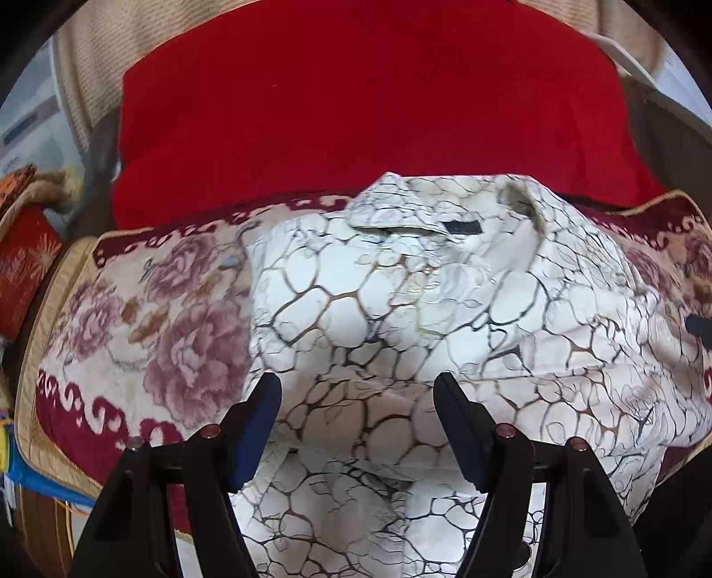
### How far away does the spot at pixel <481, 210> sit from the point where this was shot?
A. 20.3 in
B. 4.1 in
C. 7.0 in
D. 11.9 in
D

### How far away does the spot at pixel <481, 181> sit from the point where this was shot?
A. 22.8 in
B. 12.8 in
B

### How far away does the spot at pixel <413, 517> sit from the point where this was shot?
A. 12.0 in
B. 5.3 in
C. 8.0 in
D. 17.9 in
B

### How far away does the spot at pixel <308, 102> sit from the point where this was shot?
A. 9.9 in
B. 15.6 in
B

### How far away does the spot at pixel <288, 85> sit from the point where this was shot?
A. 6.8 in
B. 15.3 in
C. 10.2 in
B

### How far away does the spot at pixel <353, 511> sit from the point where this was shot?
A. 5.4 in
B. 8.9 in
A

